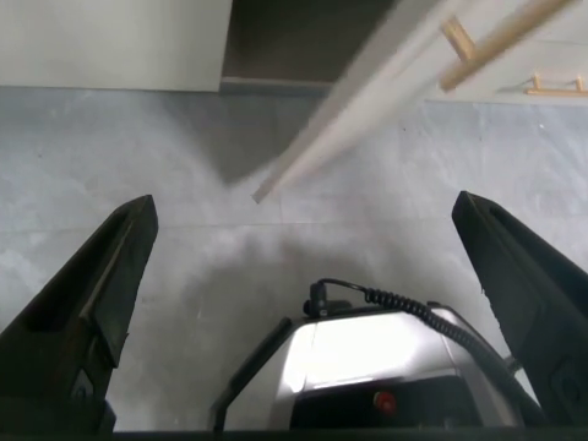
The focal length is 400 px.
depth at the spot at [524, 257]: 10.5 centimeters
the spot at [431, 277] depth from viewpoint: 85.0 centimeters
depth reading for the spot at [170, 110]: 71.6 centimeters
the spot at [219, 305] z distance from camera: 73.2 centimeters
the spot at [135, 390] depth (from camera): 69.2 centimeters
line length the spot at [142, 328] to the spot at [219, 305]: 14.2 centimeters
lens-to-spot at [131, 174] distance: 69.8 centimeters
